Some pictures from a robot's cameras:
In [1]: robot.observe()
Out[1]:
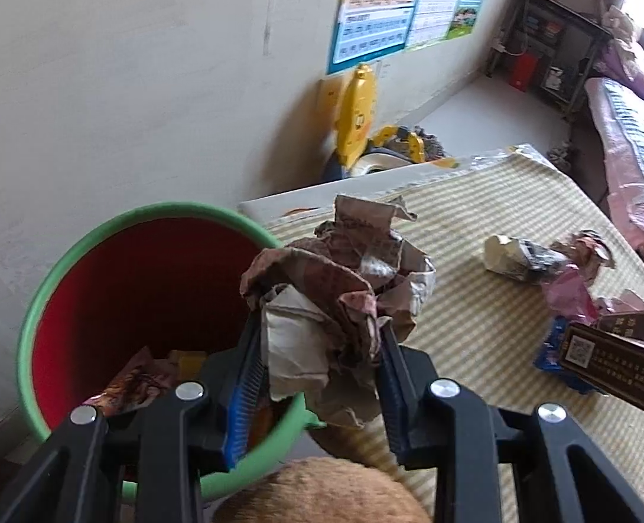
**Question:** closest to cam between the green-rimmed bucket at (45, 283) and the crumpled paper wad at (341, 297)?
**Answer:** The crumpled paper wad is the nearer one.

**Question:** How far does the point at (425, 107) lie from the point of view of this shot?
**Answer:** 138.5 centimeters from the camera.

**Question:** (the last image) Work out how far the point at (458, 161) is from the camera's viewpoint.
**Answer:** Roughly 47.8 centimeters from the viewpoint.

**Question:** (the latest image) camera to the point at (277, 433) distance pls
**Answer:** About 19.9 centimeters from the camera.

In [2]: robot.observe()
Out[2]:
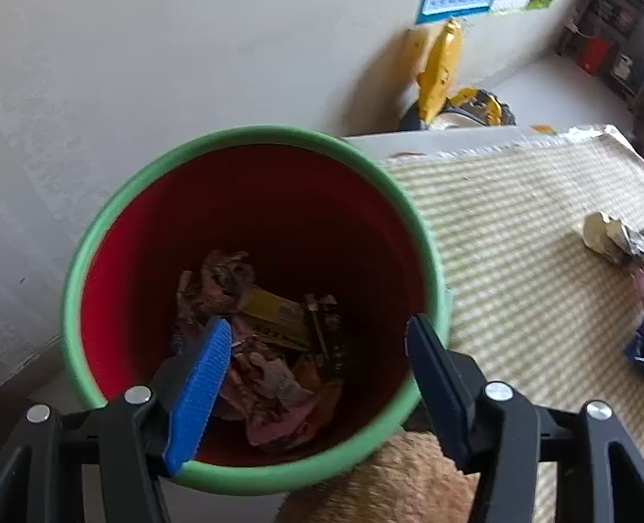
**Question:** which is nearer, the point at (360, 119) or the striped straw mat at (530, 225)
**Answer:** The striped straw mat at (530, 225) is in front.

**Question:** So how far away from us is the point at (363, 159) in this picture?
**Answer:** It's 24.6 centimeters away.

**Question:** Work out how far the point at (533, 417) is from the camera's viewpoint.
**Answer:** 6.4 centimeters.

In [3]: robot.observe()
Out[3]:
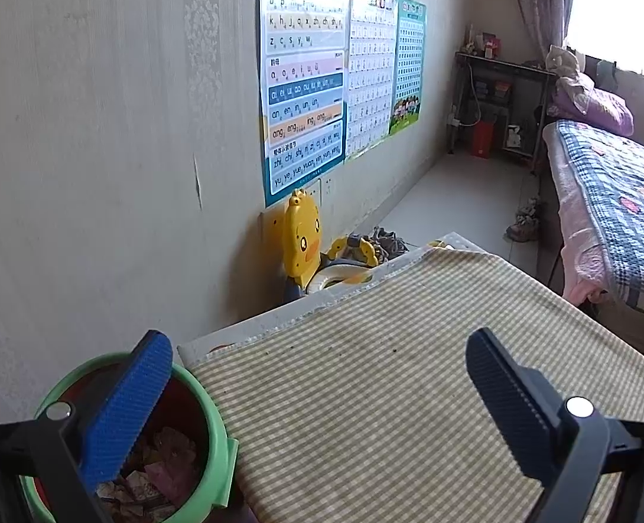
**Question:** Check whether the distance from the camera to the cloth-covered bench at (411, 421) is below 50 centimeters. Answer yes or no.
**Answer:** Yes

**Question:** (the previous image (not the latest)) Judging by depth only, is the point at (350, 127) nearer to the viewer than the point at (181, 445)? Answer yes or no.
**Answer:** No

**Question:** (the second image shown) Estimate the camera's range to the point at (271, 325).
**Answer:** 31.8 centimeters or so.

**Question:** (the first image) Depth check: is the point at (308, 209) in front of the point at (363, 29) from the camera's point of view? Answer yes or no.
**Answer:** Yes

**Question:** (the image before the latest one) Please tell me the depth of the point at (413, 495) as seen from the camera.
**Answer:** I'd estimate 14.6 centimeters.

